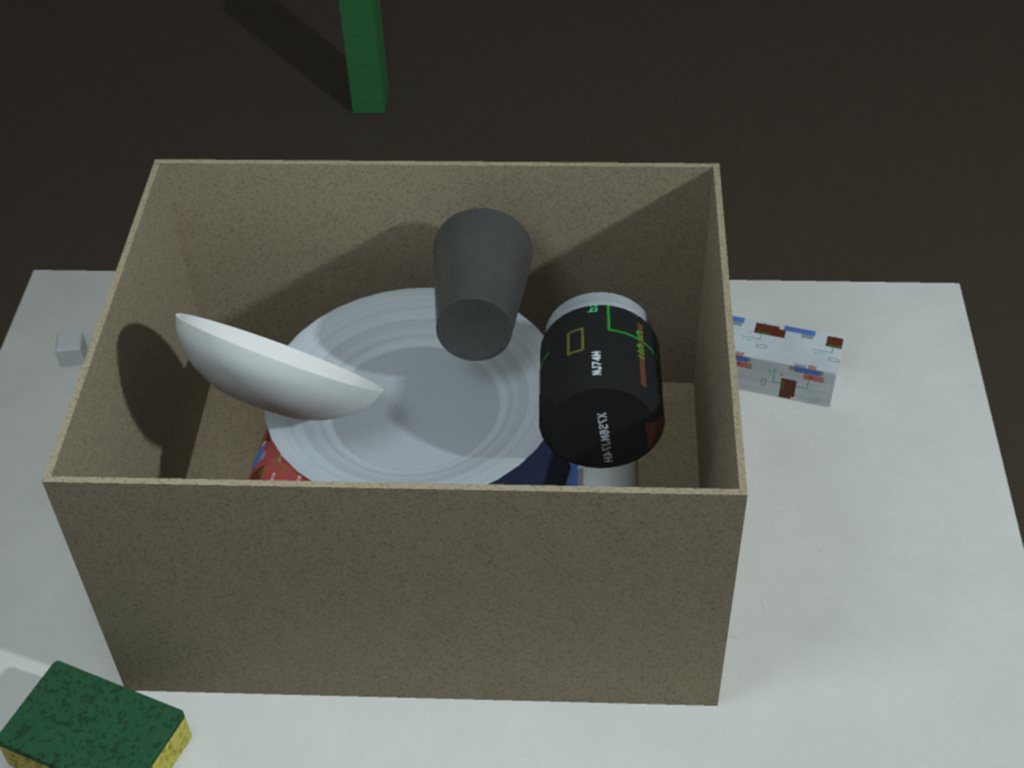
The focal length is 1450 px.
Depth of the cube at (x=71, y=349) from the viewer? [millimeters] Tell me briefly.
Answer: Maybe 1192 millimeters.
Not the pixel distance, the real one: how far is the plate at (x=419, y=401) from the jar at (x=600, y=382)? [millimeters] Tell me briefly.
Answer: Roughly 169 millimeters.
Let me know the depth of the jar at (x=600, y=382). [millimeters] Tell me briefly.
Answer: I'd say 890 millimeters.
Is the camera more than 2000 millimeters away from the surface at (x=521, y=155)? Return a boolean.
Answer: True
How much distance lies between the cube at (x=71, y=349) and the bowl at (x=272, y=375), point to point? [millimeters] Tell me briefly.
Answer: ~376 millimeters
